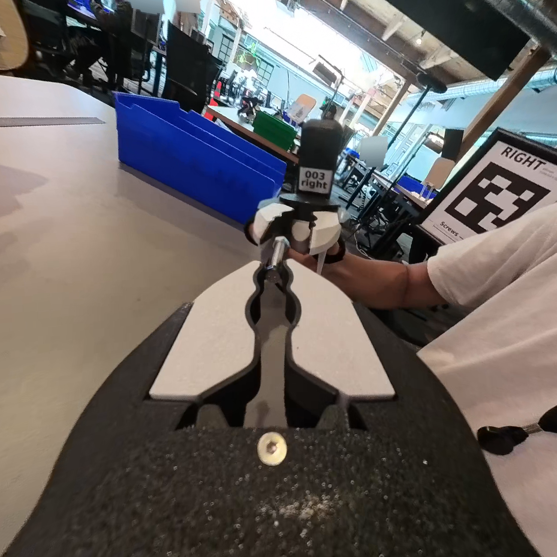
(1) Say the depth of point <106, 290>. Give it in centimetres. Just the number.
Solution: 22.9
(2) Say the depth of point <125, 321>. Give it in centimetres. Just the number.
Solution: 21.4
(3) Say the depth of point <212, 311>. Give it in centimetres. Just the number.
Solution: 9.0
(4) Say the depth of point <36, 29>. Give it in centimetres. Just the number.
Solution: 187.6
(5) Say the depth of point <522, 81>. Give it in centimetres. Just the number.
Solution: 314.3
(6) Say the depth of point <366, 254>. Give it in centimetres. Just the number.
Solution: 305.7
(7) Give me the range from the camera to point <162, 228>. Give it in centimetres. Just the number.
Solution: 34.1
